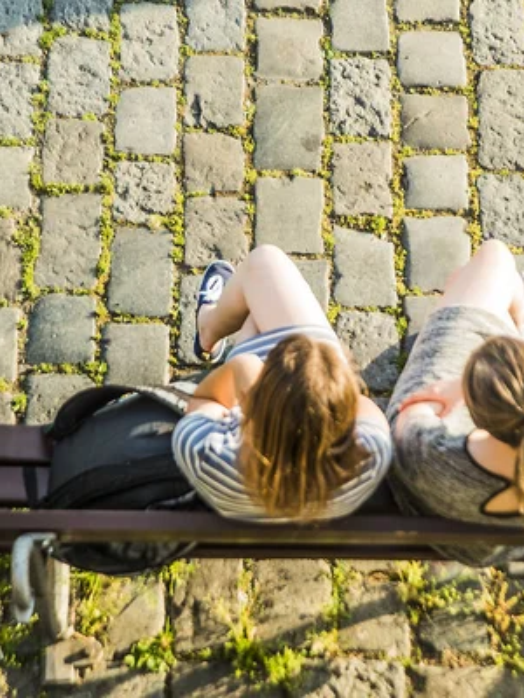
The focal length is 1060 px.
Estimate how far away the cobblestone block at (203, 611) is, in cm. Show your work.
Opposite edges: (206, 559), (206, 647)
True span ≈ 32.8 cm
Span in pixels = 647 − 559 = 88 px
Depth = focal length × true span ÷ span in pixels = 1060 × 32.8 ÷ 88 = 395.1 cm
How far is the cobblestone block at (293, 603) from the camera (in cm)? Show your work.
Opposite edges: (293, 559), (293, 645)
True span ≈ 32.1 cm
Span in pixels = 645 − 559 = 86 px
Depth = focal length × true span ÷ span in pixels = 1060 × 32.1 ÷ 86 = 395.7 cm
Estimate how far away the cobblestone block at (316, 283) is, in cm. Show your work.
Opposite edges: (295, 259), (325, 308)
True span ≈ 25.1 cm
Span in pixels = √((325 − 295)² + (308 − 259)²) = 57 px
Depth = focal length × true span ÷ span in pixels = 1060 × 25.1 ÷ 57 = 466.8 cm
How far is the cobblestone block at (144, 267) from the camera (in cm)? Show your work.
Opposite edges: (140, 228), (140, 316)
True span ≈ 37.5 cm
Span in pixels = 316 − 228 = 88 px
Depth = focal length × true span ÷ span in pixels = 1060 × 37.5 ÷ 88 = 451.7 cm
